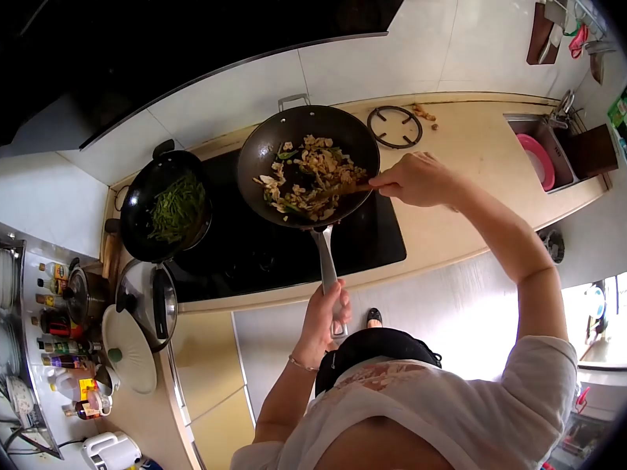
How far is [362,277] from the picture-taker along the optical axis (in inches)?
23.11

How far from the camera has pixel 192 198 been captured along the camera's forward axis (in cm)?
58.3

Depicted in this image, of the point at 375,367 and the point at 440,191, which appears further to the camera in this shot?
the point at 375,367

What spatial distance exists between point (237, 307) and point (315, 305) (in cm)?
28.3

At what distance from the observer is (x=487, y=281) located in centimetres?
115.2

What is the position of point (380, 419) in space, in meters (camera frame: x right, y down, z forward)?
(0.083, 0.217, 0.214)

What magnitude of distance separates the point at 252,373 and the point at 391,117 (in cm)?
141.5

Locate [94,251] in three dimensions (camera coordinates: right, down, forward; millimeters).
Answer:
(-785, 67, 600)

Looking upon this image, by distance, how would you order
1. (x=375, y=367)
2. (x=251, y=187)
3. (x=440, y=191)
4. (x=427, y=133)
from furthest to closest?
(x=427, y=133) → (x=251, y=187) → (x=375, y=367) → (x=440, y=191)

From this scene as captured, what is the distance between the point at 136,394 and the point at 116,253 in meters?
0.507

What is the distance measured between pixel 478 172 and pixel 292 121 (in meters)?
0.565

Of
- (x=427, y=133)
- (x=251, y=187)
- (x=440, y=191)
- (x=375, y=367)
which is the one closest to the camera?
(x=440, y=191)

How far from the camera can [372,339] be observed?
473 millimetres

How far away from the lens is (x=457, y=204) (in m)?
0.251

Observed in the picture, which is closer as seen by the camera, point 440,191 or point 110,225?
point 440,191

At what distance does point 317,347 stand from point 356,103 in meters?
0.665

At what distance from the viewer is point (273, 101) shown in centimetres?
61.1

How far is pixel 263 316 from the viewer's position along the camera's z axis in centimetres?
123.2

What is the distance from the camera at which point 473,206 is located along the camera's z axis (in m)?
0.241

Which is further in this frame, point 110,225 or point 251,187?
point 110,225

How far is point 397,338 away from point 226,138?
744mm

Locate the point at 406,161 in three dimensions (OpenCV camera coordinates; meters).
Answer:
(0.121, -0.094, 0.286)

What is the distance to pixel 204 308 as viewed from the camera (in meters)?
0.583
